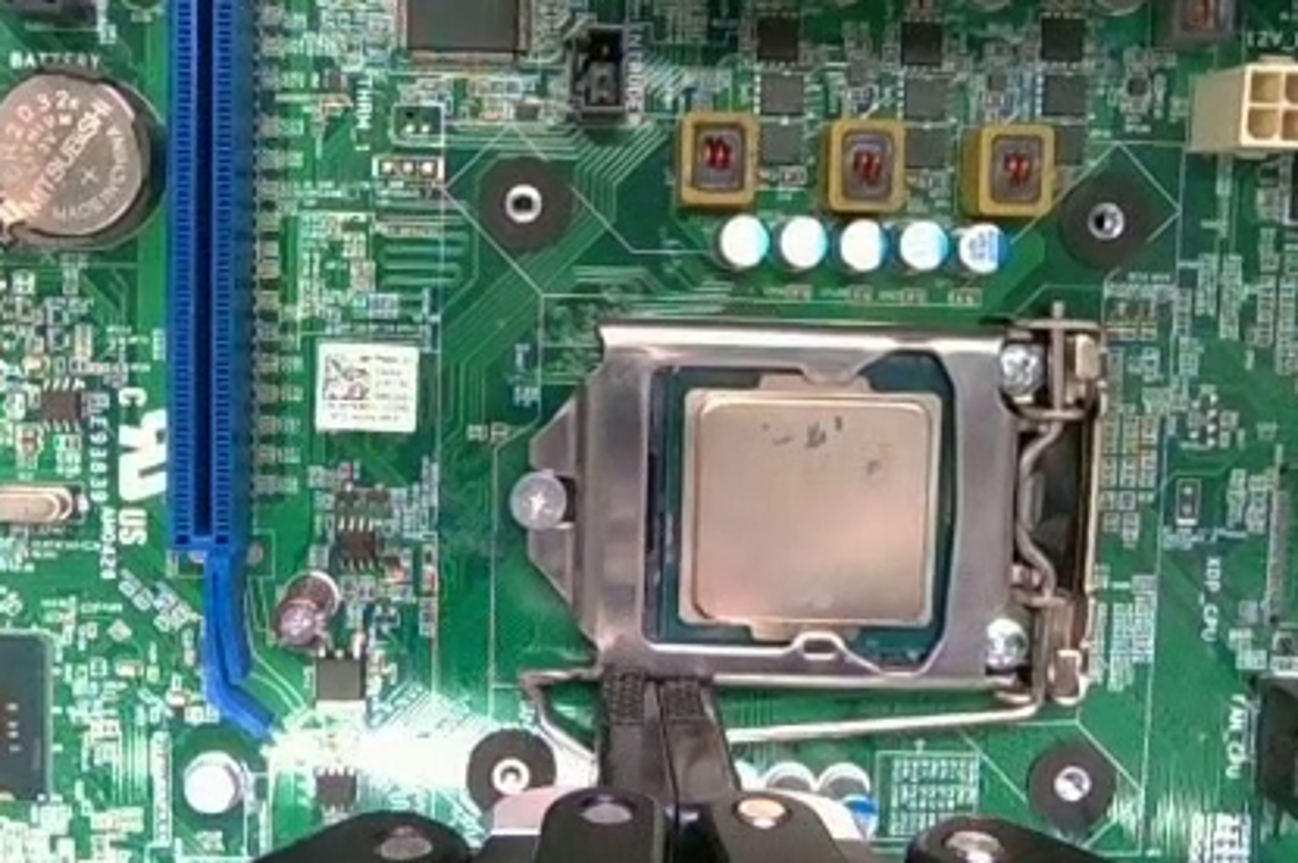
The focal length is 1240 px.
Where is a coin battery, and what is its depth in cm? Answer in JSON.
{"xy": [54, 161], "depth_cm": 15.2}
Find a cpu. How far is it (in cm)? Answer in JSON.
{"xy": [808, 495], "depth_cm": 15.7}
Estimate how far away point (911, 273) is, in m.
0.158
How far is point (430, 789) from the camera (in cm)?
16.5
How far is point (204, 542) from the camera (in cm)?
15.0
